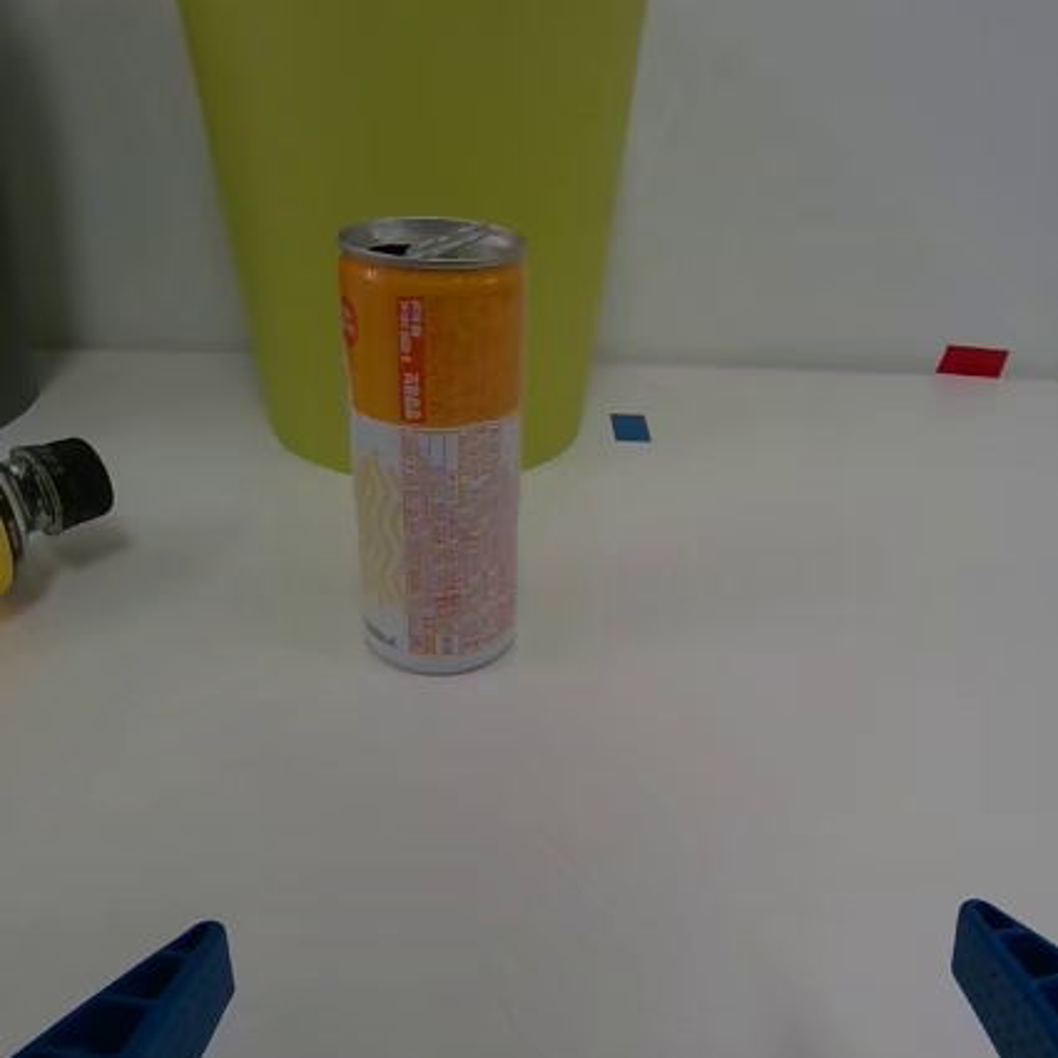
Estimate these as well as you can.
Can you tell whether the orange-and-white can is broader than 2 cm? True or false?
true
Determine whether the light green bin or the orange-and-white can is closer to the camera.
It's the orange-and-white can.
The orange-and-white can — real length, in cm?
It comes to about 13.9 cm.
